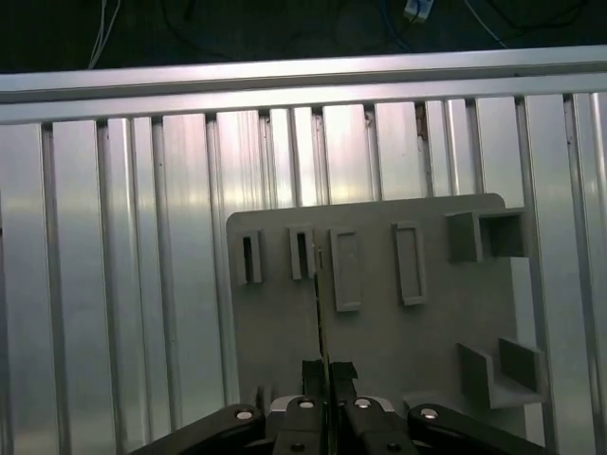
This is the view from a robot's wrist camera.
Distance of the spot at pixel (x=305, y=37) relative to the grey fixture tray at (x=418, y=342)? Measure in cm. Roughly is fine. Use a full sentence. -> The direct distance between the grey fixture tray at (x=418, y=342) and the spot at pixel (x=305, y=37) works out to 106 cm.
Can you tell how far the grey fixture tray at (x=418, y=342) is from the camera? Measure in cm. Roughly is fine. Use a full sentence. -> Measured from the camera, the grey fixture tray at (x=418, y=342) is 27 cm away.
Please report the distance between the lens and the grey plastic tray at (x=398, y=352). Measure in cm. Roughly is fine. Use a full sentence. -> The estimated depth of the grey plastic tray at (x=398, y=352) from the camera is 27 cm.
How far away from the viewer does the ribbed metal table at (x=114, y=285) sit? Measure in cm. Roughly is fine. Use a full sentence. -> From where the picture was taken, the ribbed metal table at (x=114, y=285) is about 27 cm away.
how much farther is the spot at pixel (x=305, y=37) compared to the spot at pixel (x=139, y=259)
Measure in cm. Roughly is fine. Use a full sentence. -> The distance from the camera to the spot at pixel (x=305, y=37) exceeds that to the spot at pixel (x=139, y=259) by 83 cm.
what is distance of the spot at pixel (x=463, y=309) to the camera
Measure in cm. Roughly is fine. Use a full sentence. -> The camera is separated from the spot at pixel (x=463, y=309) by 27 cm.
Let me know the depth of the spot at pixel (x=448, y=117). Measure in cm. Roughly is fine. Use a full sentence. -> Along the camera's viewing axis, the spot at pixel (x=448, y=117) is 29 cm out.
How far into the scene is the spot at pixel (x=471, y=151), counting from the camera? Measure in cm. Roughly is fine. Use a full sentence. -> The camera sees the spot at pixel (x=471, y=151) at a depth of 29 cm.
